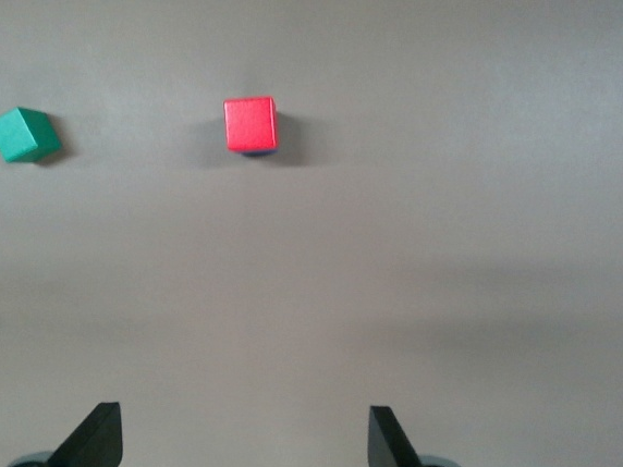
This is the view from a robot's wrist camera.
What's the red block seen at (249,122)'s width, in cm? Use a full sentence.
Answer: In reality, the red block seen at (249,122) is 5.2 centimetres wide.
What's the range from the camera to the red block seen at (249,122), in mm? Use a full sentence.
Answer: The red block seen at (249,122) has a depth from the camera of 423 millimetres.
